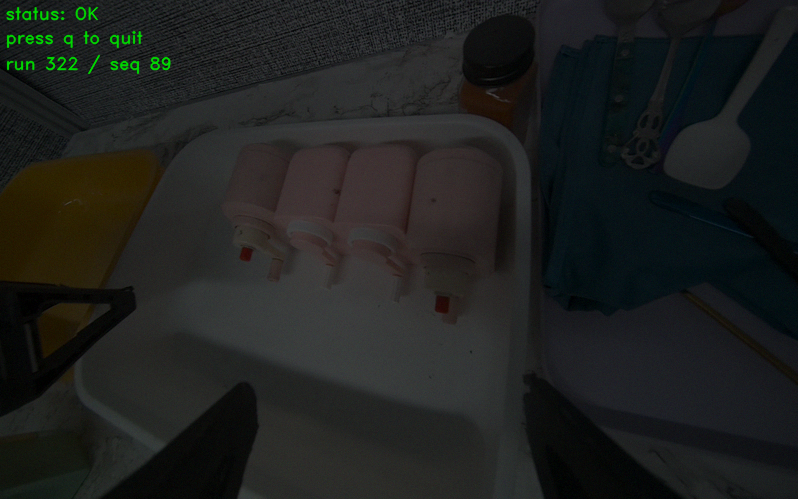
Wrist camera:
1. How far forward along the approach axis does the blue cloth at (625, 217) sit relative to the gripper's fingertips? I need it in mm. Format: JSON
{"value_mm": 117}
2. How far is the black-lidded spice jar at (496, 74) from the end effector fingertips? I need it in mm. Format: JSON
{"value_mm": 183}
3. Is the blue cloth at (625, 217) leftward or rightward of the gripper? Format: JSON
{"value": "right"}
